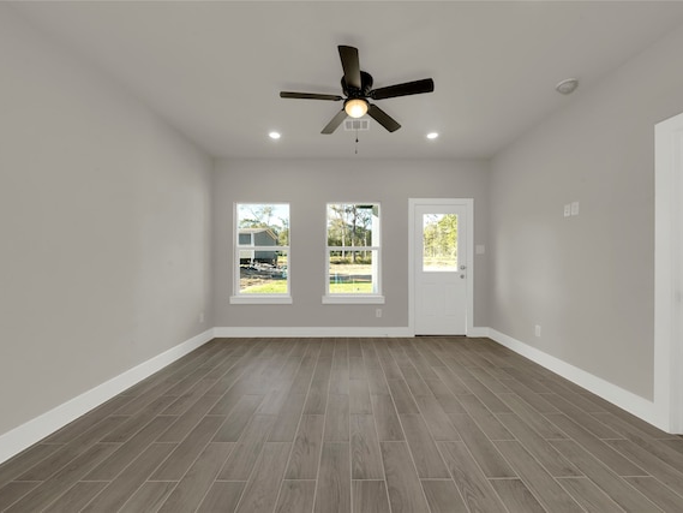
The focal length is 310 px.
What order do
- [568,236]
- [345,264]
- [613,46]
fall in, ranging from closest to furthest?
[613,46]
[568,236]
[345,264]

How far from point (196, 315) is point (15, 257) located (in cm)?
257

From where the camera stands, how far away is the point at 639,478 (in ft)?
5.62

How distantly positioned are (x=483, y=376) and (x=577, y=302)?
120cm

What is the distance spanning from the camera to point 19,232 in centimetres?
210

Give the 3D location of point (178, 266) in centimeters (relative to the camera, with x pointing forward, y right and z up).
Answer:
(404, -207, -12)

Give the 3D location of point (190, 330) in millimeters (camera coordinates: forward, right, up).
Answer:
(4333, -2058, -1014)

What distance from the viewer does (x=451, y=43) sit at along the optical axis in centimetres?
237

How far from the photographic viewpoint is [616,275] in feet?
8.66

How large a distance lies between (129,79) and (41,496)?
3.14m

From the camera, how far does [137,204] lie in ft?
10.7

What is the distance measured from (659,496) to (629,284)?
1564 millimetres

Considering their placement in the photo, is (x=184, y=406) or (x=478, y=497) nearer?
(x=478, y=497)

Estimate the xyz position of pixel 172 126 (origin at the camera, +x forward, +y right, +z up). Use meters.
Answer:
(3.90, -2.07, 1.59)

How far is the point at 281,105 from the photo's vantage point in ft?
10.9

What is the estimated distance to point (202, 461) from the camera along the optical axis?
1.93 m

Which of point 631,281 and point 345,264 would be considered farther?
point 345,264

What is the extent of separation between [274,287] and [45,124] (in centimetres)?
337

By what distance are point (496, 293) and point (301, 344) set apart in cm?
306

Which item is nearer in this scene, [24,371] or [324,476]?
[324,476]

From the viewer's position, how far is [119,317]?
2985 mm

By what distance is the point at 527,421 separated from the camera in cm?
234

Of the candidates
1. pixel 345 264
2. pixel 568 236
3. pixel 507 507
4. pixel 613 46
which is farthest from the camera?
pixel 345 264
